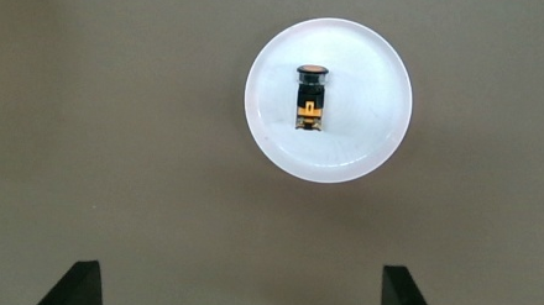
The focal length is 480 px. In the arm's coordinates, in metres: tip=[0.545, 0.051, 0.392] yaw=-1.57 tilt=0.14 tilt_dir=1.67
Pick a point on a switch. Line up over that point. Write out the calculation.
Switch: at (308, 96)
Spot straight below the gripper: (310, 115)
Gap right in the image ≈ -0.002 m
Gap up in the image ≈ 0.021 m
Image right, in the arm's axes = (cos(yaw), sin(yaw)) = (cos(-1.57), sin(-1.57)) = (0.001, -1.000)
Image up, in the arm's axes = (-sin(yaw), cos(yaw)) = (1.000, 0.001)
Move = gap right × image right + gap up × image up = -0.002 × (0.001, -1.000) + 0.021 × (1.000, 0.001) = (0.021, 0.002) m
Goal = tip + move = (0.545, 0.051) + (0.021, 0.002) = (0.566, 0.053) m
Length of the move = √(0.021² + 0.002²) = 0.021 m
Lined up before moving (within 0.02 m)? 0.021 ≥ 0.02, so no
